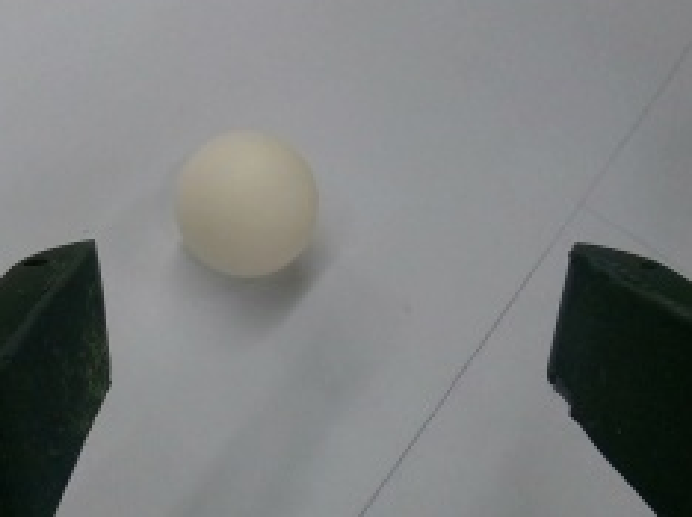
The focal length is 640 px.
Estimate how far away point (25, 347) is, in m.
0.080
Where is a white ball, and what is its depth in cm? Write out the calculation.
Position in the image: (249, 199)
Edges: (248, 131), (248, 276)
Span in pixels = 276 − 131 = 145 px
Real span ≈ 3.8 cm
Depth = focal length × real span / span in pixels = 640 × 3.8 / 145 = 16.8 cm
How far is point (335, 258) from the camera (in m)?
0.199
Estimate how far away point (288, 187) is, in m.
0.167
